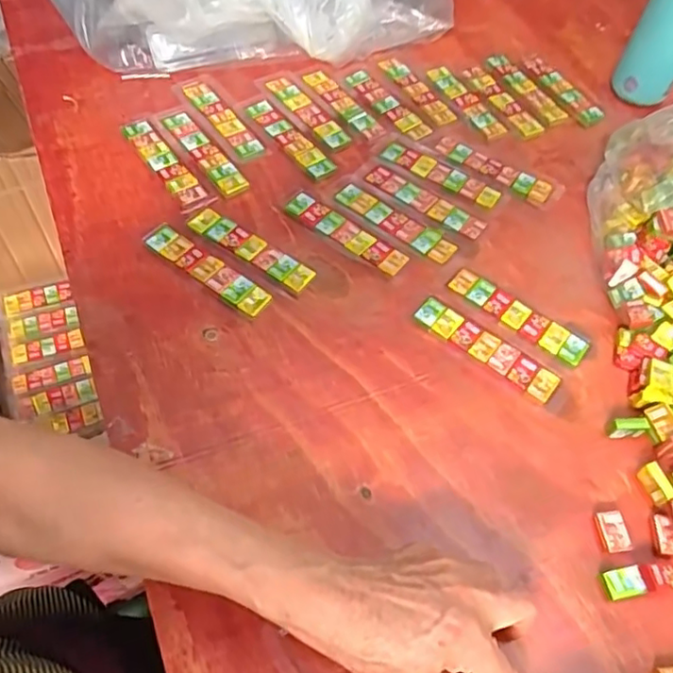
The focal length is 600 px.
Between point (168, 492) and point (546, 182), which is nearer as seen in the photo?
point (168, 492)

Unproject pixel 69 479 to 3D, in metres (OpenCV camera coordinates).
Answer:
(-0.139, 0.074, 0.311)

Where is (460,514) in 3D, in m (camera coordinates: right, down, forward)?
(0.082, 0.119, 0.396)

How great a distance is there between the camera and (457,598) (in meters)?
0.311

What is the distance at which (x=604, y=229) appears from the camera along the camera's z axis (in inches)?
21.03

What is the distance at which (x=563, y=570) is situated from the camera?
379 mm

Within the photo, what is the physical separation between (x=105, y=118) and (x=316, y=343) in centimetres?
33.2

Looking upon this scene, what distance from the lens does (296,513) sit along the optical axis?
0.387m

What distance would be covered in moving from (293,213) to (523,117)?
0.279 meters

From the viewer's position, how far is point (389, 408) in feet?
1.429

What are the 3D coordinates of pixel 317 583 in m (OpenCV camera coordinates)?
(-0.010, 0.128, 0.308)

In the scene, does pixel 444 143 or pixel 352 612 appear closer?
pixel 352 612

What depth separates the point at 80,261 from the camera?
0.495m

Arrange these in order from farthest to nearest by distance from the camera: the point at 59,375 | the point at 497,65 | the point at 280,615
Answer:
1. the point at 59,375
2. the point at 497,65
3. the point at 280,615

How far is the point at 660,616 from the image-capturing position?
1.208 ft

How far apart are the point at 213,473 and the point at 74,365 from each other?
448 mm

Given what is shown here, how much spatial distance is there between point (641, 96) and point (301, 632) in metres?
0.644

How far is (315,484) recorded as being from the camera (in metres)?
0.399

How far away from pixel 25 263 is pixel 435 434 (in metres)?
0.609

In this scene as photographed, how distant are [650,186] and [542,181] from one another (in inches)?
3.68

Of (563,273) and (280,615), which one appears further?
(563,273)

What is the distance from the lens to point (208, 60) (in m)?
0.650

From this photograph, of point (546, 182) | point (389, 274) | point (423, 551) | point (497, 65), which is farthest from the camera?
point (497, 65)
